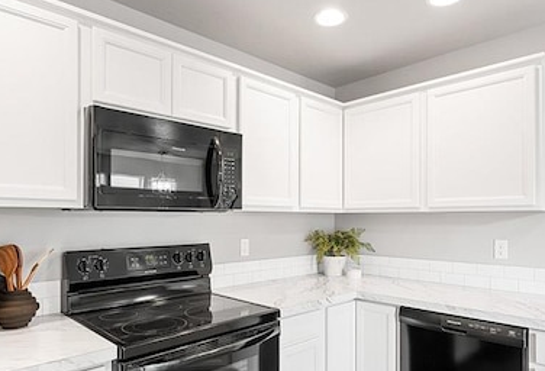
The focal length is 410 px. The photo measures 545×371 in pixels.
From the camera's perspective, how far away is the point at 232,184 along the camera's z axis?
2314mm

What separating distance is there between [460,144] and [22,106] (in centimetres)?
229

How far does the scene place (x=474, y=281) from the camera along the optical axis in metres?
2.69

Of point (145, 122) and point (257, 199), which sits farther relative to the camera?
point (257, 199)

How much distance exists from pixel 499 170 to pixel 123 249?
2131 mm

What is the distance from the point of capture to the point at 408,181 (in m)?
2.78

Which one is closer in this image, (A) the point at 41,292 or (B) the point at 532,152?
(A) the point at 41,292

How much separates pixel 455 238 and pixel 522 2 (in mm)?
1430

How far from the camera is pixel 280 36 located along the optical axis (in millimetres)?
2743

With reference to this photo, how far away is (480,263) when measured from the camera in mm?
2688

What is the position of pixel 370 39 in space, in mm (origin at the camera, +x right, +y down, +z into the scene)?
(629, -921, 2784)

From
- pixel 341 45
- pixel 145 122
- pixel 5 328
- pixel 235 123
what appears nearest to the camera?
pixel 5 328

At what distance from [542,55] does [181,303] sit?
2329 mm

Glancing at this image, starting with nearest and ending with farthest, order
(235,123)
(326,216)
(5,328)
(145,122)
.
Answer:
(5,328) < (145,122) < (235,123) < (326,216)

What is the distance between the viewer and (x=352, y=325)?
256 centimetres

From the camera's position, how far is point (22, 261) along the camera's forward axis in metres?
1.86

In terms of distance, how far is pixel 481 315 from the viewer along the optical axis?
2032 mm

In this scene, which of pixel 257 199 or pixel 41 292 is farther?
pixel 257 199

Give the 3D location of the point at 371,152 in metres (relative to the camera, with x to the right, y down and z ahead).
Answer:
(0.71, -0.22, 2.99)

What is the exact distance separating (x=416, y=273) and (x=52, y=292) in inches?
93.2

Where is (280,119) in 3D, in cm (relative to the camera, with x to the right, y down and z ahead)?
(5, -41, 270)

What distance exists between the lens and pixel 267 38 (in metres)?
2.77

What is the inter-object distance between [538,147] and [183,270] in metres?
2.08
